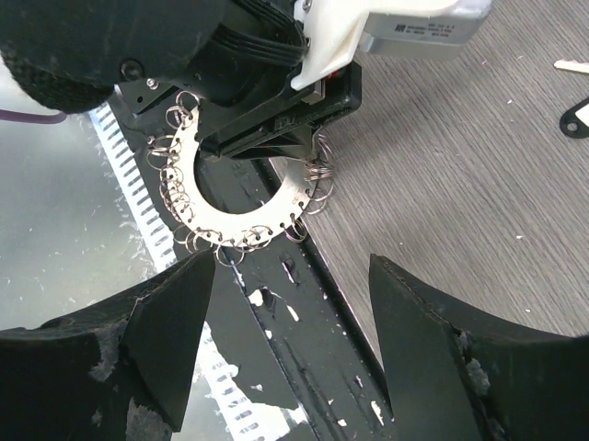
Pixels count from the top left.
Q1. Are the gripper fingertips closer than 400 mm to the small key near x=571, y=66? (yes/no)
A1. yes

